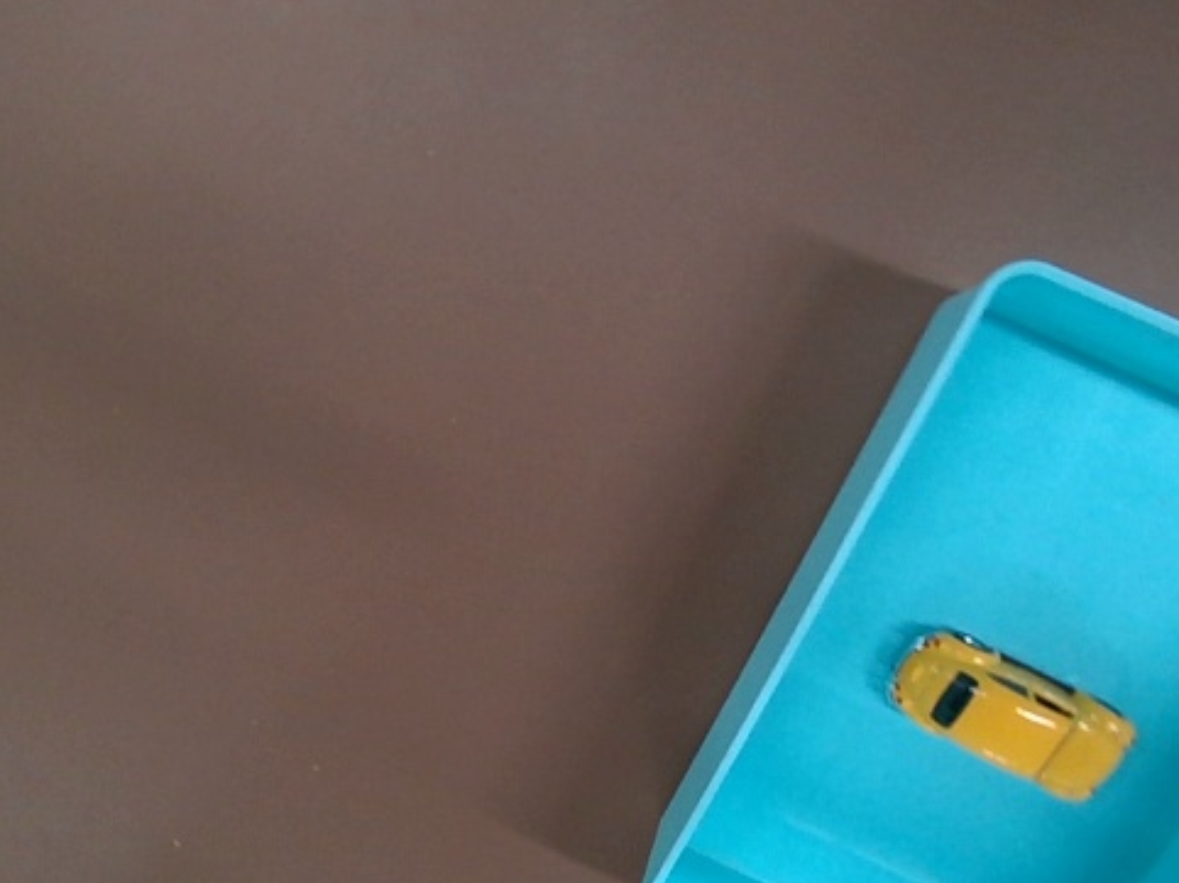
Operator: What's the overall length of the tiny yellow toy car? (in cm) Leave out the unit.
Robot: 10.2
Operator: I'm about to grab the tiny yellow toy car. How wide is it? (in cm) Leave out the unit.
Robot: 4.5
